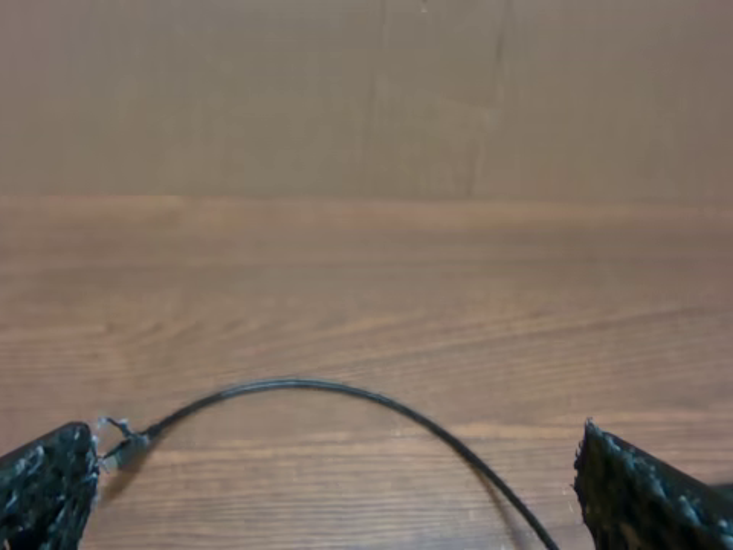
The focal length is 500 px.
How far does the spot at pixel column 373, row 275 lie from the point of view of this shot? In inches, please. Estimated at 18.8 in.
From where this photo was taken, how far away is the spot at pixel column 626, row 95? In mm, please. Around 648 mm.
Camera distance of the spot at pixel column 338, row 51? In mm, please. Close to 549 mm.
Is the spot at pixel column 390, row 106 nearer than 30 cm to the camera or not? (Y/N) N
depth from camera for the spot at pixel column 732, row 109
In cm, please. 68.9 cm.
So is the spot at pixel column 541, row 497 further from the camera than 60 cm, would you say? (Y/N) N
